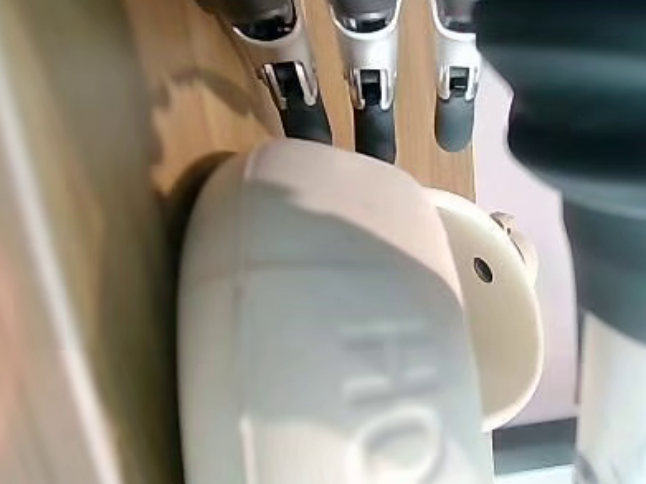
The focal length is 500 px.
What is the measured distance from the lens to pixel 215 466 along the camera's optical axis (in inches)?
1.94

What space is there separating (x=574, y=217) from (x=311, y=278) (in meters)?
0.03

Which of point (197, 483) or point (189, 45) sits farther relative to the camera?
point (189, 45)

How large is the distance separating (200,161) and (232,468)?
43mm

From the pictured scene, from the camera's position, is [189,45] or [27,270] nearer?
[27,270]

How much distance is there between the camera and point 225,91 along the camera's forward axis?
92mm

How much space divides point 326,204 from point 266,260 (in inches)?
0.43

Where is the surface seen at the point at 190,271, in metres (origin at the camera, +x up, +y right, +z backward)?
(-0.003, -0.014, -0.057)

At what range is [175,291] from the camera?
0.207ft

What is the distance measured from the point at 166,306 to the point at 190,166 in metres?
0.02

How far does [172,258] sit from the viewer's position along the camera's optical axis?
6.4cm

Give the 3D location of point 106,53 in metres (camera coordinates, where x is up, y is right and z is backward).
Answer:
(0.019, -0.021, -0.052)

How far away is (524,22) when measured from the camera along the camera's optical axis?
4.2 centimetres

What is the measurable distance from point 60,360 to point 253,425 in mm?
17

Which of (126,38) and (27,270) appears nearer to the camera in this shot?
(27,270)

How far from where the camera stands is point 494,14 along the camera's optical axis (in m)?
0.04

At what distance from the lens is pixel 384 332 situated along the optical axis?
0.05 m

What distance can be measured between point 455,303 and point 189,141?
0.137 feet

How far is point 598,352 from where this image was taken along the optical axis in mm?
64

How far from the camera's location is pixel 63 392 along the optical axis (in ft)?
0.14

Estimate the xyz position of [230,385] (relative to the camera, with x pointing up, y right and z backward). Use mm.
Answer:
(-14, -9, -50)
